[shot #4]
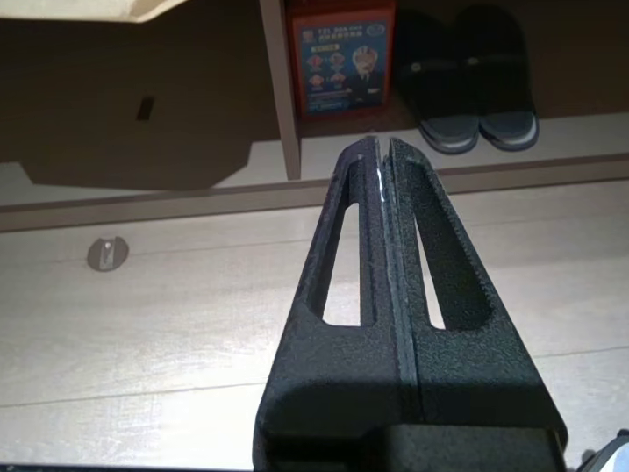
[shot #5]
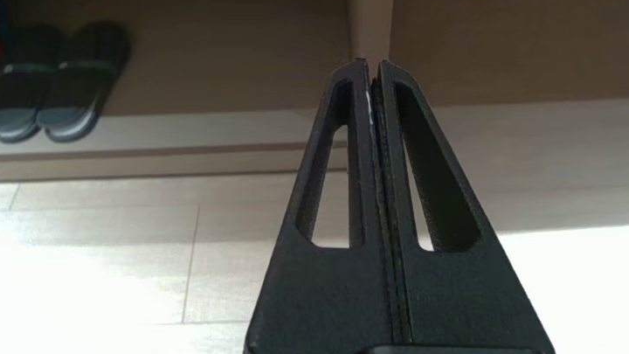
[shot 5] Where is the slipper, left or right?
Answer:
left
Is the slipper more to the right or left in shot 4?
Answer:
right
